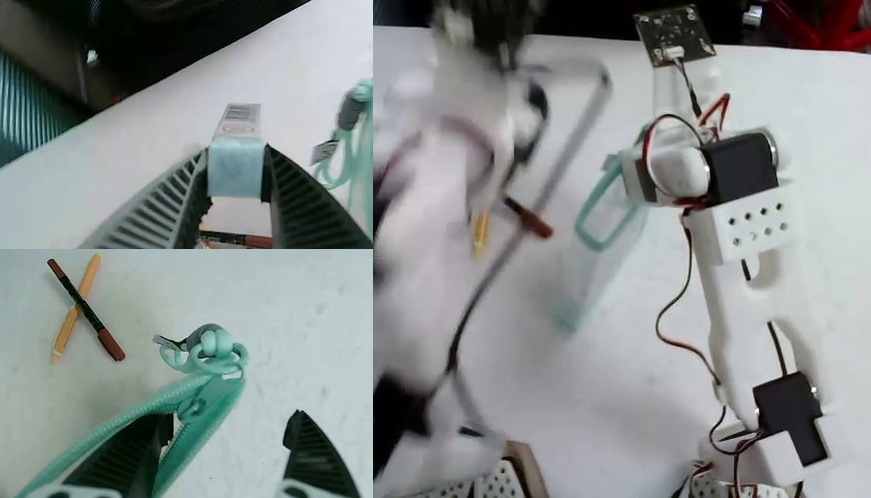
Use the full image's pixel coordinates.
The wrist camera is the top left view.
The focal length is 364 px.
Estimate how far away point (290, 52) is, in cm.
51.7
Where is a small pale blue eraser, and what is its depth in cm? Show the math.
Position in the image: (236, 170)
Endpoints: (209, 149), (264, 151)
Size in the image = sqrt((264 - 209)**2 + (151 - 149)**2) = 55 px
Real size ~ 1.8 cm
Depth = focal length * real size / size in the image = 364 * 1.8 / 55 = 11.9 cm
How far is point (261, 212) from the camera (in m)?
0.412
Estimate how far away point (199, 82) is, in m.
0.550
